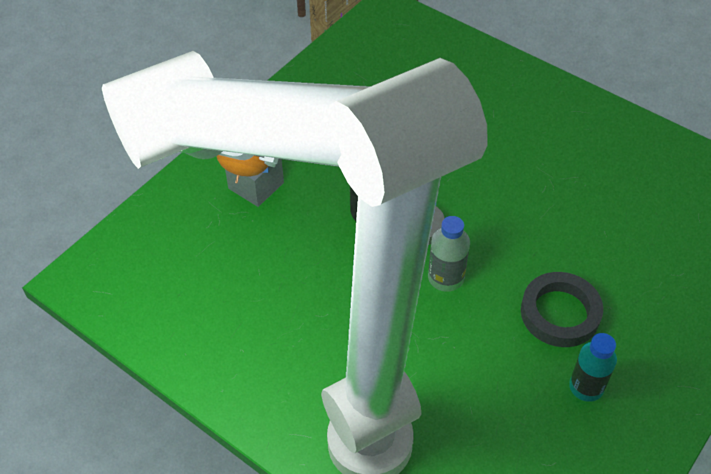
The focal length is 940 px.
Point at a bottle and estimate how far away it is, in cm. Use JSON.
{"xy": [594, 368], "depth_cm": 119.2}
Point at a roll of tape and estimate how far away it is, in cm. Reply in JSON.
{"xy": [554, 331], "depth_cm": 129.2}
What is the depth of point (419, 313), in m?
1.339
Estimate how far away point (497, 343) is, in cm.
130.9
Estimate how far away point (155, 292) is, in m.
1.363
